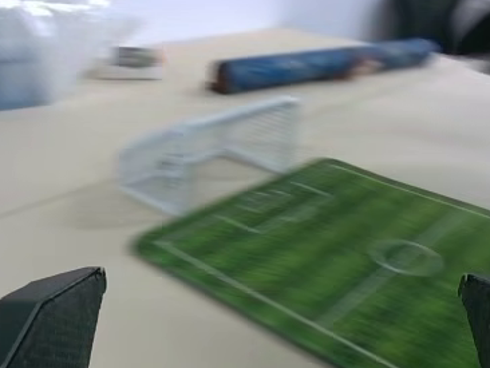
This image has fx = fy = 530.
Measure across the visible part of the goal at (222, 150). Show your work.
Physical span ≈ 13.4 cm
Opposite edges: (125, 191), (298, 120)
Span in the image = sqrt((298 - 125)^2 + (191 - 120)^2) = 187 px
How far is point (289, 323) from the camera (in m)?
0.235
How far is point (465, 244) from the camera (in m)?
0.306
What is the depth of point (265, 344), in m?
0.226
